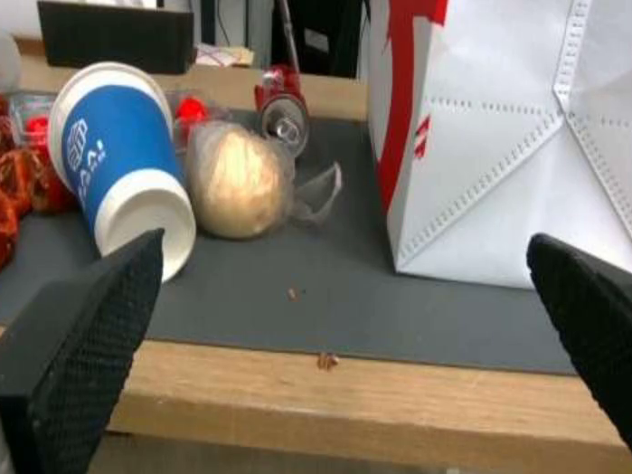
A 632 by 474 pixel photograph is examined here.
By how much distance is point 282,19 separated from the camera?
93.90 inches

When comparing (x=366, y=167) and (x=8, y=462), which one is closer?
(x=8, y=462)

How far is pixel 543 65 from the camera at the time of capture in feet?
0.89

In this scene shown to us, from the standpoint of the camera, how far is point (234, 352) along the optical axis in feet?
0.80

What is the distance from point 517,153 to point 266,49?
2.27 meters

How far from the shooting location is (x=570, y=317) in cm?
10.4

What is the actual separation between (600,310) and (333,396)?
14.8cm

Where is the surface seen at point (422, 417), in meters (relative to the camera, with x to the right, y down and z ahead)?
(0.052, 0.066, 0.216)

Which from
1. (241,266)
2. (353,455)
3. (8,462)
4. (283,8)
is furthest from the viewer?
(283,8)

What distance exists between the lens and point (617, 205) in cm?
29.9

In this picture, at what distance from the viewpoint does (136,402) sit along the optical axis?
216 mm

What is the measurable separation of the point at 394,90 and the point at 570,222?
5.55 inches

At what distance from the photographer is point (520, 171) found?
11.45 inches

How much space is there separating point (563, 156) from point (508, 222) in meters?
0.05

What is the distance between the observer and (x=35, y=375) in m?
0.07

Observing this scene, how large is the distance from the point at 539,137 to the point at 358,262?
0.14m

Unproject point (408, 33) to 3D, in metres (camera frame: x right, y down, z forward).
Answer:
(0.062, -0.104, 0.297)

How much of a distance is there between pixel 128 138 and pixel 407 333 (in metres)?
0.20

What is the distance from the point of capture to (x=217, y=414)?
0.21 meters

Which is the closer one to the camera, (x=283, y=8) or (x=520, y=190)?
(x=520, y=190)

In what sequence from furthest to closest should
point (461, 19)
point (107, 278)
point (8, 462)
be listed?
point (461, 19) > point (107, 278) > point (8, 462)

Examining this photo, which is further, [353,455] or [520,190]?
[520,190]

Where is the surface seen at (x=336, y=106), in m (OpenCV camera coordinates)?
(0.031, -0.148, 0.662)
